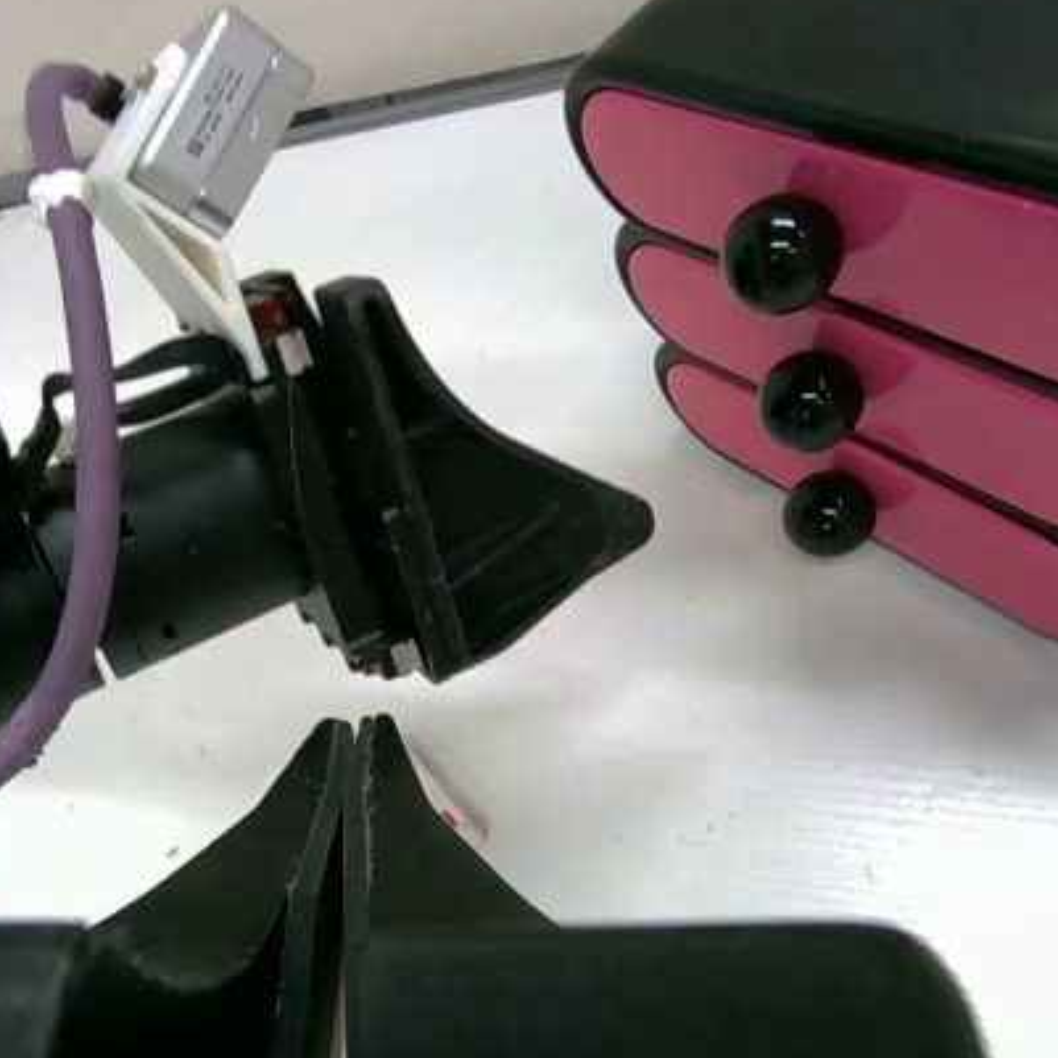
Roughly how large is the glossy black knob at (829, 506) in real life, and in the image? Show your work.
Actual span ≈ 2.7 cm
Endpoints: (829, 470), (829, 555)
Apparent span = 555 − 470 = 85 px
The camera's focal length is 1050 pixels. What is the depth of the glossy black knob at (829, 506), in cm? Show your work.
Depth = focal length × actual span ÷ apparent span = 1050 × 2.7 ÷ 85 = 33.4 cm
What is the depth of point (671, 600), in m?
0.40
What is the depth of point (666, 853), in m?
0.35
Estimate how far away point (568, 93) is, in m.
0.32
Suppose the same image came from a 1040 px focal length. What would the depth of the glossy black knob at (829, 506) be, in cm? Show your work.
Depth = focal length × actual span ÷ apparent span = 1040 × 2.7 ÷ 85 = 33.0 cm
